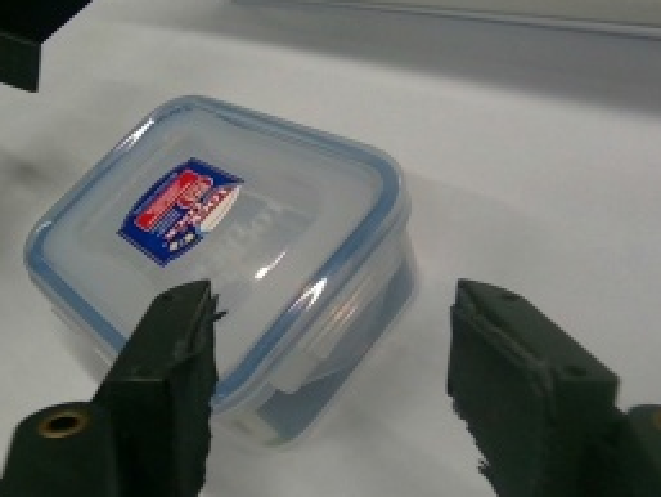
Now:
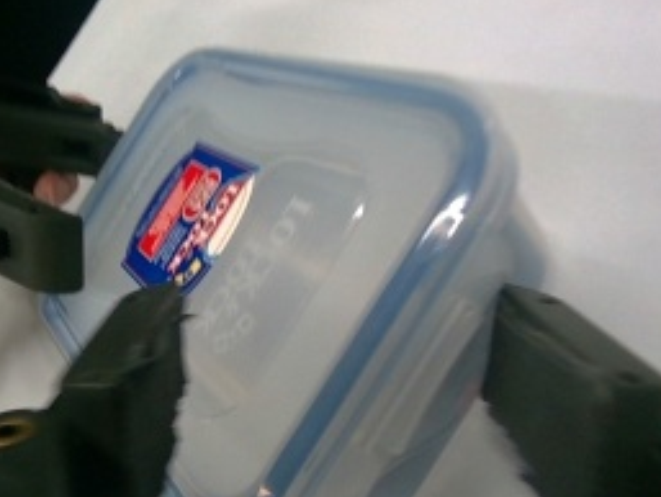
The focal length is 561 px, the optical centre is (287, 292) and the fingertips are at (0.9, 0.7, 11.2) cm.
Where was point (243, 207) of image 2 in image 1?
[230, 203]
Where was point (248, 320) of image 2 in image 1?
[231, 272]
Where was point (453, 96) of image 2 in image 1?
[382, 159]
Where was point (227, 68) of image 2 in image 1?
[218, 112]
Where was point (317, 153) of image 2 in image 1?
[291, 175]
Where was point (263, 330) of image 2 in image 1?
[242, 279]
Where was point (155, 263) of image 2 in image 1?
[152, 233]
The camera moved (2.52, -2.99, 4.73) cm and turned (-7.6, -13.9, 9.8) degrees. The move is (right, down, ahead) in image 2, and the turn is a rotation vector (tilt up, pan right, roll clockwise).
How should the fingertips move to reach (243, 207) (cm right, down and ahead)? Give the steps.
Match in image 1: (230, 203)
Lens distortion: small
Without the rotation = (230, 203) rotated by (7.6, 13.9, -9.8) degrees = (345, 124)
Parallax in x = 345 - 243 = 102 px
Pixels from centre = 345 - 287 = 58 px
Depth = (focal length * move right - pixels from centre * move ahead) / parallax = (561 * 2.52 - 58 * 4.73) / 102 = (1413.72 - 274.34) / 102 = 1139.38 / 102 = 11.2 cm
Right of the camera = (x - centre x) * depth / focal length = (243 - 287) * 11.2 / 561 = -0.9 cm
Down from the camera = (y - centre y) * depth / focal length = (207 - 292) * 11.2 / 561 = -1.7 cm
Offset = (right, down, depth) - fingertips = (-0.9, -1.7, 11.2) - (0.9, 0.7, 11.2) = (-1.8, -2.4, 0.0) cm
Between the fingers? no
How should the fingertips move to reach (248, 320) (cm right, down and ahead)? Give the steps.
Match in image 1: (231, 272)
Lens distortion: small
Without the rotation = (231, 272) rotated by (7.6, 13.9, -9.8) degrees = (358, 195)
Parallax in y = 195 - 320 = -125 px
Pixels from centre = 195 - 292 = -97 px
Depth = (focal length * move down - pixels from centre * move ahead) / parallax = (561 * (-2.99) - (-97) * 4.73) / (-125) = (-1677.39 - (-458.81)) / (-125) = -1218.58 / (-125) = 9.7 cm
Right of the camera = (x - centre x) * depth / focal length = (248 - 287) * 9.7 / 561 = -0.7 cm
Down from the camera = (y - centre y) * depth / focal length = (320 - 292) * 9.7 / 561 = 0.5 cm
Offset = (right, down, depth) - fingertips = (-0.7, 0.5, 9.7) - (0.9, 0.7, 11.2) = (-1.6, -0.2, -1.5) cm
Between the fingers? yes
